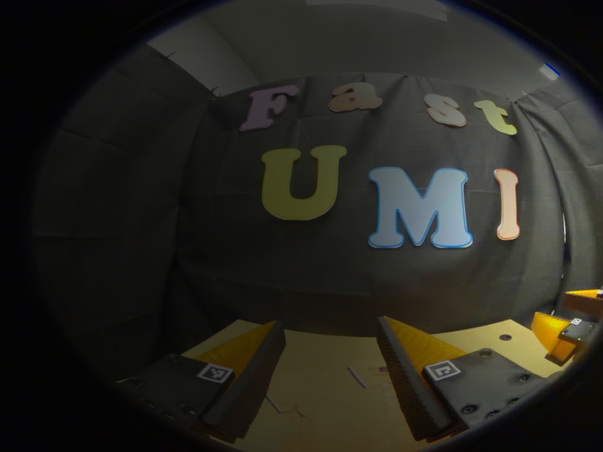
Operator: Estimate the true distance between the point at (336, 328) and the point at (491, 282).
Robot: Roughly 61.9cm.
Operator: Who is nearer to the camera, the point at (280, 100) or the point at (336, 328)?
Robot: The point at (336, 328) is the nearer one.
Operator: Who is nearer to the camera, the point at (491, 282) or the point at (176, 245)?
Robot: Should be the point at (491, 282).
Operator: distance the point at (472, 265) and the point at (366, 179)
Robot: About 52.9cm apart.
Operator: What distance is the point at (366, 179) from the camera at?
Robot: Roughly 67.8cm.
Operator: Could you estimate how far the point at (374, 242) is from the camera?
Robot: Around 64.1cm.
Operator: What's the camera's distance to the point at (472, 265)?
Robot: Roughly 49.4cm.
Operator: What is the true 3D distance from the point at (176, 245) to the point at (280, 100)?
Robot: I'd say 98.3cm.
